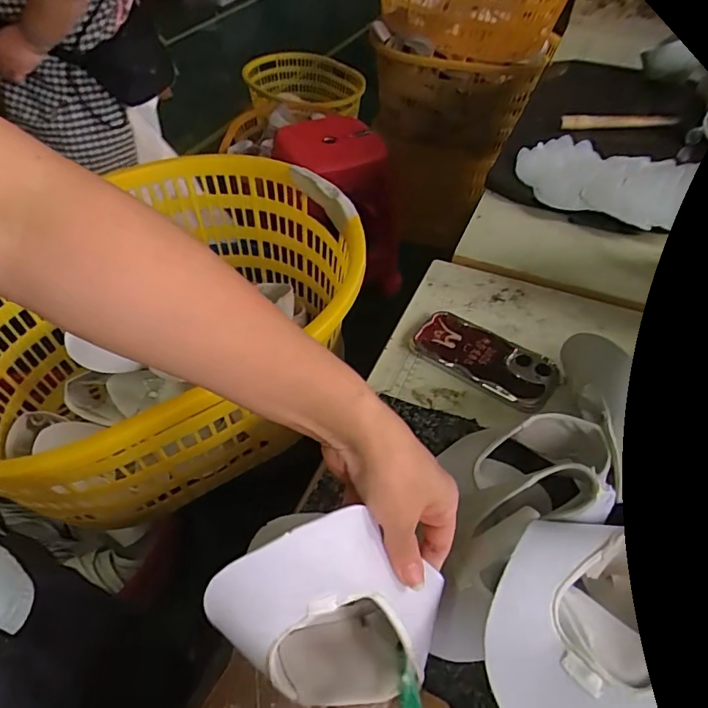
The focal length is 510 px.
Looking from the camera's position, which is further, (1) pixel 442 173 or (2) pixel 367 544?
(1) pixel 442 173

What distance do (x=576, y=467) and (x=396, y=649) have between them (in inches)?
7.27

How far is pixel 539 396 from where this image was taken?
56.0cm

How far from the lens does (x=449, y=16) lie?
4.452 ft

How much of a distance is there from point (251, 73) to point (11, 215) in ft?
8.05

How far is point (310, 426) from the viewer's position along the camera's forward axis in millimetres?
306

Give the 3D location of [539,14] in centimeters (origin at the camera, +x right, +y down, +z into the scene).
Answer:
(48.3, -88.4, 133.6)

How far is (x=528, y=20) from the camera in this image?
1.35 metres

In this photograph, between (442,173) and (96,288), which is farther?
(442,173)

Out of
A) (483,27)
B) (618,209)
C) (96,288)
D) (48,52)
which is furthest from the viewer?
(483,27)

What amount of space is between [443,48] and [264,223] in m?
0.96

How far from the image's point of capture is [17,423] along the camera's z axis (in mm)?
803

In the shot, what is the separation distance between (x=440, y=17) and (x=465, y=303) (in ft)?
3.54

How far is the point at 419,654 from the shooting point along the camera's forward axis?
34.8 centimetres

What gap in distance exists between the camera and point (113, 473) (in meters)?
0.58

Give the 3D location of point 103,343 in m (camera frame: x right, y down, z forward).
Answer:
(-0.135, -0.006, 0.277)

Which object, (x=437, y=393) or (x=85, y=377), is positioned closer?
(x=437, y=393)

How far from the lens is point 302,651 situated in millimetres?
356

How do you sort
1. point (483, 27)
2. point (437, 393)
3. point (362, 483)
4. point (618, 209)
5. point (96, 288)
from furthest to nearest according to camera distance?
1. point (483, 27)
2. point (618, 209)
3. point (437, 393)
4. point (362, 483)
5. point (96, 288)

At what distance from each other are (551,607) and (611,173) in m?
0.72

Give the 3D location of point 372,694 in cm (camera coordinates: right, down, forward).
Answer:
(1.3, 23.3, 35.2)

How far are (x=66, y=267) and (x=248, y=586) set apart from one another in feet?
0.63

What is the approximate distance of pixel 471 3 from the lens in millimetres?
1305
